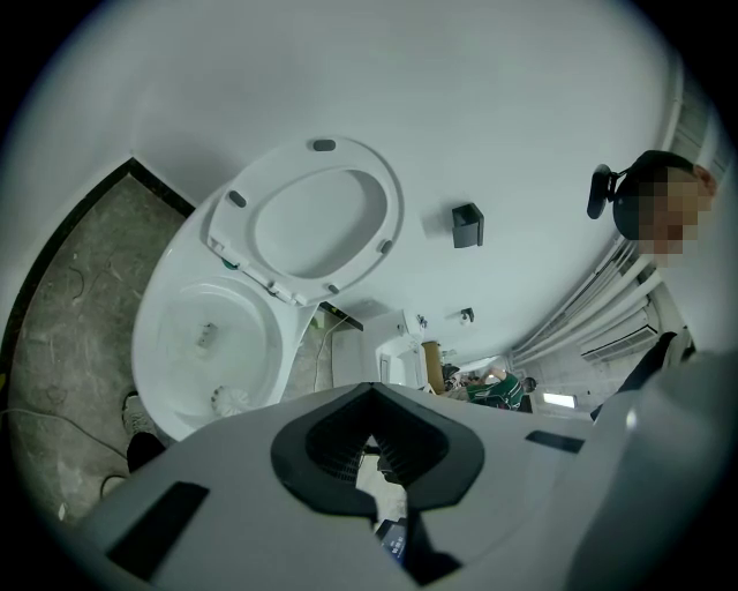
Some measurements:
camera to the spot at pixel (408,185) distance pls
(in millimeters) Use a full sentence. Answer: The spot at pixel (408,185) is at a depth of 584mm.
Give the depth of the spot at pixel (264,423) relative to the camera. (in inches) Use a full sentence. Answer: Measured from the camera, the spot at pixel (264,423) is 2.4in away.
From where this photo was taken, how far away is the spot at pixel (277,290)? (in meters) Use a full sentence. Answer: Seen from the camera, the spot at pixel (277,290) lies at a depth of 0.449m.
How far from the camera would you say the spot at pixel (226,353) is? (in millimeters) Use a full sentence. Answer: From the viewpoint of this photo, the spot at pixel (226,353) is 435mm away.
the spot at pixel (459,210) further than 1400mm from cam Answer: nope
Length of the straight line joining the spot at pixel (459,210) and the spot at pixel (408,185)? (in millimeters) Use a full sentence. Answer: distance from the spot at pixel (459,210) to the spot at pixel (408,185) is roughly 260mm
